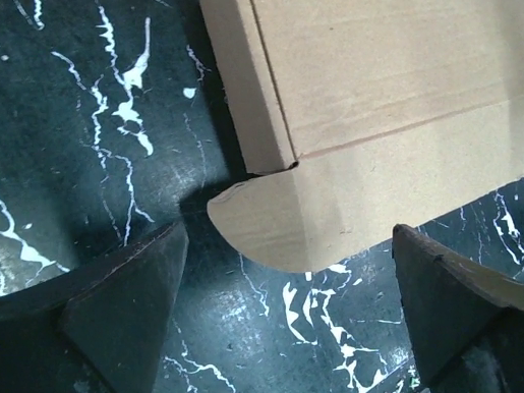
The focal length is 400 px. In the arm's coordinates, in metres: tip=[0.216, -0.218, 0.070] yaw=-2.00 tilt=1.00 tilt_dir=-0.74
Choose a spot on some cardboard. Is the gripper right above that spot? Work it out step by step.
Cardboard: at (384, 60)
Spot straight below the gripper: (267, 229)
Offset right in the image ≈ 0.051 m
Offset up in the image ≈ 0.076 m
Image right, in the arm's axes = (cos(yaw), sin(yaw)) = (cos(-2.00), sin(-2.00)) = (-0.416, -0.909)
Image up, in the arm's axes = (-sin(yaw), cos(yaw)) = (0.909, -0.416)
Move = offset right · image right + offset up · image up = 0.051 · (-0.416, -0.909) + 0.076 · (0.909, -0.416) = (0.048, -0.078) m
Goal = tip + move = (0.216, -0.218) + (0.048, -0.078) = (0.264, -0.296) m
Length of the move = √(0.048² + (-0.078)²) = 0.092 m
Lined up (within 0.02 m)? 0.092 ≥ 0.02, so no
